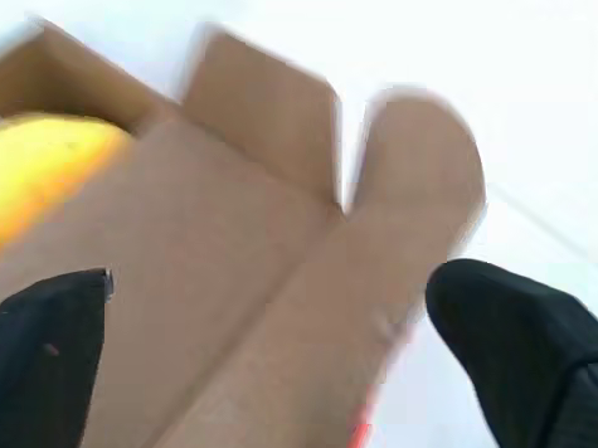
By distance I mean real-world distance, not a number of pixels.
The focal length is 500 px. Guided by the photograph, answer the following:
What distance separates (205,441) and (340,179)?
0.128m

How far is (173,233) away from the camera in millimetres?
208

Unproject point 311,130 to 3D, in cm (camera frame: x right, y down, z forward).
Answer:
(0.5, -4.1, 22.2)

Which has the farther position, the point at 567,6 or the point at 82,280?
the point at 567,6

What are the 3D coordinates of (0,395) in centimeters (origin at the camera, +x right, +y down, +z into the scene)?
(-3.5, 2.0, 5.4)

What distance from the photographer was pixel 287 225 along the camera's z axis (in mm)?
230

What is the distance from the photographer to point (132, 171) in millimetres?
214

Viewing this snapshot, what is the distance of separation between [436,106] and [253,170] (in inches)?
3.53

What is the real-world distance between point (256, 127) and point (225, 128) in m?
0.016

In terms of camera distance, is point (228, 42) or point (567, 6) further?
point (567, 6)

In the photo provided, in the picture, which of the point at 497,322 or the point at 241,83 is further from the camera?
the point at 241,83

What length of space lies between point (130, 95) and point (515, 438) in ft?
0.749

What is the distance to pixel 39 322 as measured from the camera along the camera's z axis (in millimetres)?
66

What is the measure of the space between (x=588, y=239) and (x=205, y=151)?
0.703ft

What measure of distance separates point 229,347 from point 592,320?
143mm

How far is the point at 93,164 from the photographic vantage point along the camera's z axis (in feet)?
0.696

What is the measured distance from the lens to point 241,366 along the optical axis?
0.188 m

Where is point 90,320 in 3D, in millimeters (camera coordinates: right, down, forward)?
(-37, 17, 84)

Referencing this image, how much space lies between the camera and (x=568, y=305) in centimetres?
7.4

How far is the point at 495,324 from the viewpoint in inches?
3.26

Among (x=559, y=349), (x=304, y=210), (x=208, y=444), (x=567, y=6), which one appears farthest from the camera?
(x=567, y=6)

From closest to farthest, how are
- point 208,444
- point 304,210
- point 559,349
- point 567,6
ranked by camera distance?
point 559,349, point 208,444, point 304,210, point 567,6

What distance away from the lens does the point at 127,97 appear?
0.247 meters
